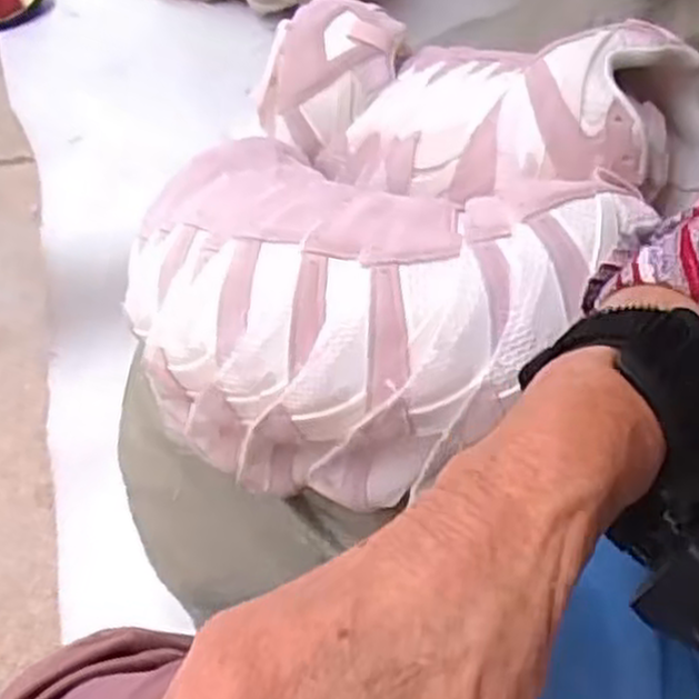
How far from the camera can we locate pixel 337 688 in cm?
18.6

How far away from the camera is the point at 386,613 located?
193 mm

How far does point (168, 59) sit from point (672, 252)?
3.964 ft

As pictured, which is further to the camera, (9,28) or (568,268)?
(9,28)

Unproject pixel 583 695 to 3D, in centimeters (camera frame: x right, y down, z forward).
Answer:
(7.9, 11.6, 29.8)

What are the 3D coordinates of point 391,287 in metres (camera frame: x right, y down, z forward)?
(0.020, -0.029, 0.409)

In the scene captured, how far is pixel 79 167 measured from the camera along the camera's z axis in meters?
1.168

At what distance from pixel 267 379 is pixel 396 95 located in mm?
242

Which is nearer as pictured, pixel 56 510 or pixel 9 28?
pixel 56 510

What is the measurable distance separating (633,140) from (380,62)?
0.212 meters

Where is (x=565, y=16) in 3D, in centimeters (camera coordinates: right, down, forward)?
(16.8, -26.0, 66.0)

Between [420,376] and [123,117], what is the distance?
978 millimetres

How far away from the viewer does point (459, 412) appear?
40.4 centimetres

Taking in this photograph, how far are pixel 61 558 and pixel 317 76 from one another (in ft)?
1.602

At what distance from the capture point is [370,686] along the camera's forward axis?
18.6 centimetres

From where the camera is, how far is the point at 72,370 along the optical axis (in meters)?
0.903

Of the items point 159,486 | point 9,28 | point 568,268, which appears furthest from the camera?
point 9,28

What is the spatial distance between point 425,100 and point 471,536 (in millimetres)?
410

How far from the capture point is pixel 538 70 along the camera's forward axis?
19.34 inches

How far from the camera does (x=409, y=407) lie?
40.3 cm

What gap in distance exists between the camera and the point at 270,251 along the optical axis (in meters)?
0.445

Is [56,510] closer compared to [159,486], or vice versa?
[159,486]

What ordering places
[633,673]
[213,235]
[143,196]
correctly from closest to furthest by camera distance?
[633,673], [213,235], [143,196]
